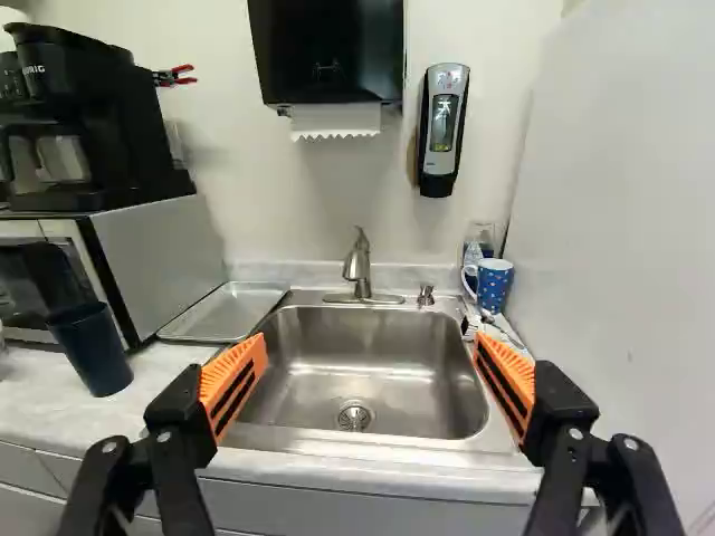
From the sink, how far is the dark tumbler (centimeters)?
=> 63.6
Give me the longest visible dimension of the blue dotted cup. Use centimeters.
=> 15.3
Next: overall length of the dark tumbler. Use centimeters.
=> 18.5
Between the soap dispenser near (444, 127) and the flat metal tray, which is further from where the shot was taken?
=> flat metal tray
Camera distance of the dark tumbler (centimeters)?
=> 46.5
